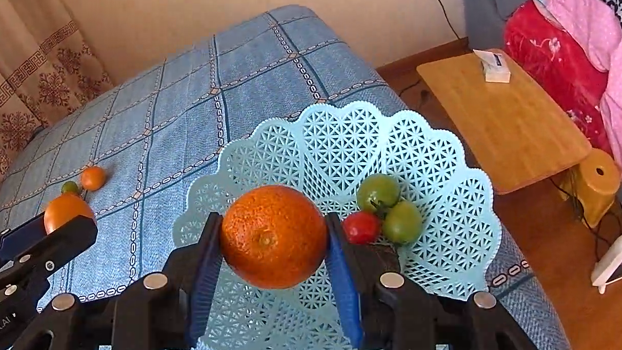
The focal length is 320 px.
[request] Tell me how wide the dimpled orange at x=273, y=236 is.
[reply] 3.7 centimetres
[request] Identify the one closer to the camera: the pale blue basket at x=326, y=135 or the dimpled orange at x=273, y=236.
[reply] The dimpled orange
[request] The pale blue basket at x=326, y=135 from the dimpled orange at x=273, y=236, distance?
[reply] 17.9 centimetres
